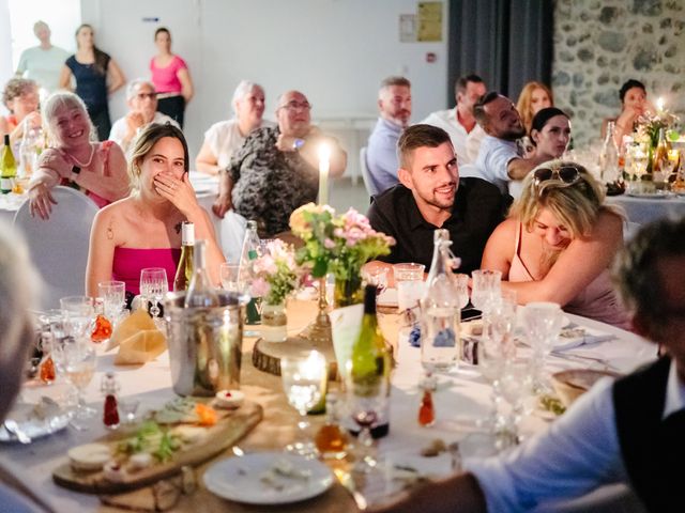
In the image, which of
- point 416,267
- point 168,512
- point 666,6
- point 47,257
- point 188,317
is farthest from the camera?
point 666,6

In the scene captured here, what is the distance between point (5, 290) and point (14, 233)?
142mm

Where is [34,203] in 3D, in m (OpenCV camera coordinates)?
(-1.23, -0.21, 3.48)

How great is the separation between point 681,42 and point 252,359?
21.7 ft

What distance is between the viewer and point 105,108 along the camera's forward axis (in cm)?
1000

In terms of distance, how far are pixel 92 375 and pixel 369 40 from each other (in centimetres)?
883

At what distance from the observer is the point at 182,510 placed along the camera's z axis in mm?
1396

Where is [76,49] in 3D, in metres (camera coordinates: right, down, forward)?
(-3.06, -2.38, 10.02)

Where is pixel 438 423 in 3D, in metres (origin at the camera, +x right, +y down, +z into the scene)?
(0.19, 0.34, 1.77)

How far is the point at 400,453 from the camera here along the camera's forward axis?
1617 millimetres

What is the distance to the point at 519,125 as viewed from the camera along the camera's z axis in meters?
5.29

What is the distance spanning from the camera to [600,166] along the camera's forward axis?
5.28 m

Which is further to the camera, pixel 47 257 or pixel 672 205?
pixel 672 205

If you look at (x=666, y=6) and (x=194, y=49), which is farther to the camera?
(x=194, y=49)

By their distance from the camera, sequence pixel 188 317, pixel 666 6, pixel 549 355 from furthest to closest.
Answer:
pixel 666 6, pixel 549 355, pixel 188 317

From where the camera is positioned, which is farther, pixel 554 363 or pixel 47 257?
pixel 47 257

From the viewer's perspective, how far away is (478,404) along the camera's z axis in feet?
6.15

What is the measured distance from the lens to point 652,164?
500 centimetres

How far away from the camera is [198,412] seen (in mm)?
1723

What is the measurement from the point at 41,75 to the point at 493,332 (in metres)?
8.82

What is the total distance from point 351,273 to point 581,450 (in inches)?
30.7

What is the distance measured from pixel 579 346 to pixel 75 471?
131cm

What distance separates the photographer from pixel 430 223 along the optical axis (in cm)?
338
